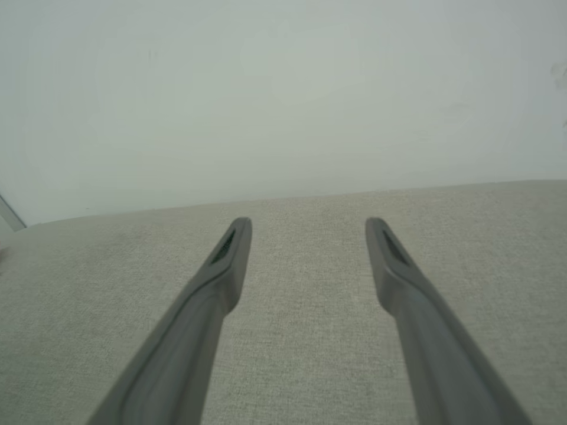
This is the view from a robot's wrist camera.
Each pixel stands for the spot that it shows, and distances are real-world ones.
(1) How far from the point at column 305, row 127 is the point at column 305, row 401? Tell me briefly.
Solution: Roughly 0.475 meters in a straight line.
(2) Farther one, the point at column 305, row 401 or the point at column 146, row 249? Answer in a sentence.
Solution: The point at column 146, row 249 is further away.
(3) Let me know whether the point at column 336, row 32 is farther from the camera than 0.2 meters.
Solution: Yep.
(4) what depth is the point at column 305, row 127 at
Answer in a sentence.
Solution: The point at column 305, row 127 sits about 0.567 meters away.
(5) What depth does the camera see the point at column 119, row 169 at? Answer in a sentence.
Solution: I'd say 0.713 meters.
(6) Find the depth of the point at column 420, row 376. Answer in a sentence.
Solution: I'd estimate 0.063 meters.
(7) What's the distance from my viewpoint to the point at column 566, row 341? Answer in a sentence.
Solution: I'd estimate 0.191 meters.
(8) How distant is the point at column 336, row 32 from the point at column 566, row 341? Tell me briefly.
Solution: Best guess: 0.503 meters.
